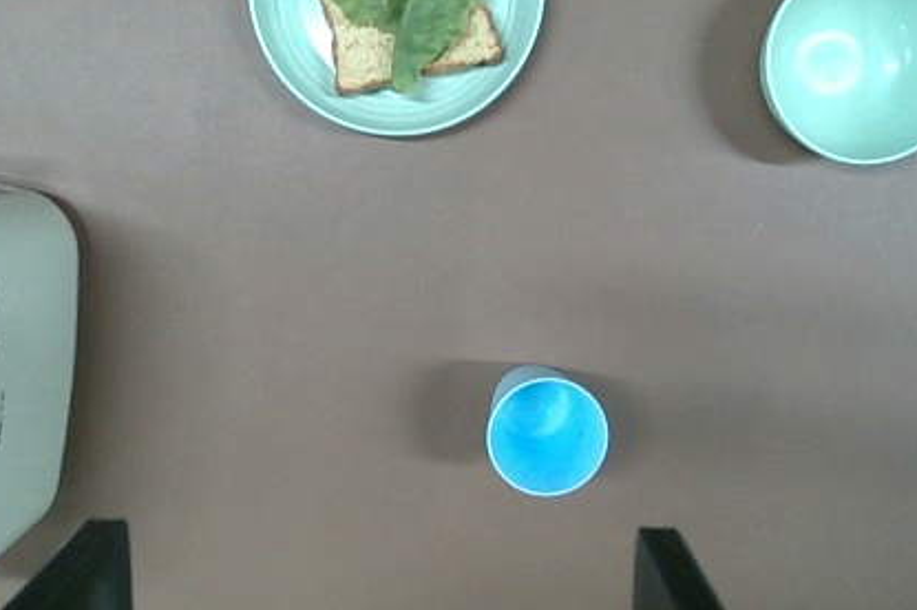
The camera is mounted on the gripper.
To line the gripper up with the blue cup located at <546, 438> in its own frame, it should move 8.5 centimeters right and 10.6 centimeters down.
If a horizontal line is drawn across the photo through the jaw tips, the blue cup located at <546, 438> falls above it.
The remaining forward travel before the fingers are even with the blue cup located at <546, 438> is 42.3 centimeters.
